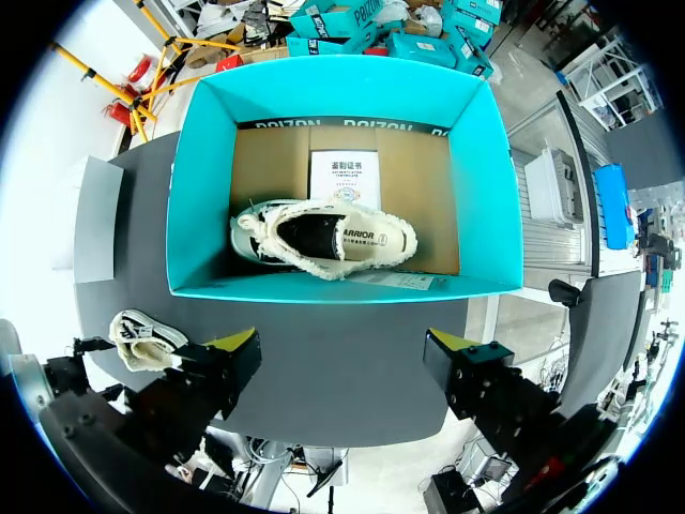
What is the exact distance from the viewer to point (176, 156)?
0.190 m

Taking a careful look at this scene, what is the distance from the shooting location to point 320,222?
0.280 m

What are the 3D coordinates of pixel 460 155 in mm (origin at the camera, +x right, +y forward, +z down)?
(193, 310, -163)

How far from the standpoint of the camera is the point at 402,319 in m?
0.351

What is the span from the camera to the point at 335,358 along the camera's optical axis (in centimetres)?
35.1

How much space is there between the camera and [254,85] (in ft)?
0.754

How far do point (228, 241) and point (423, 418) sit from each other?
508mm

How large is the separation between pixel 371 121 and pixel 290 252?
252 millimetres

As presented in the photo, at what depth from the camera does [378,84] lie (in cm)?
24.2

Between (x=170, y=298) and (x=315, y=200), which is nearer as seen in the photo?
(x=315, y=200)

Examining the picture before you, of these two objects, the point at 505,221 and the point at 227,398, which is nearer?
the point at 227,398

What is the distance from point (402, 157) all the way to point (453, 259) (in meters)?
0.189

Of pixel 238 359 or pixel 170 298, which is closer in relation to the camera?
pixel 238 359

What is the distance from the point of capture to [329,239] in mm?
273

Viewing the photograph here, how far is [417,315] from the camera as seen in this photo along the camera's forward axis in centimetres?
35.2

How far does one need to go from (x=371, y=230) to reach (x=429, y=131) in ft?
0.706

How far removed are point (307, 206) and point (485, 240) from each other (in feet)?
0.792

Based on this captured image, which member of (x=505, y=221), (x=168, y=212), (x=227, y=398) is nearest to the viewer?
(x=227, y=398)

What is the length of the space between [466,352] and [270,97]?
0.368 m

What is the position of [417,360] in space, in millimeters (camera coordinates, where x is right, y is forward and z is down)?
(132, 353, 187)

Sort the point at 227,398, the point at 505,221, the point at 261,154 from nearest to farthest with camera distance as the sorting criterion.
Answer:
the point at 227,398, the point at 505,221, the point at 261,154

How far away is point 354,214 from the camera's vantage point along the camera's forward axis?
10.75 inches

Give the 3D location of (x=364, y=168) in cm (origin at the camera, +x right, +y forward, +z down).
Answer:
(3.3, 34.6, -14.0)
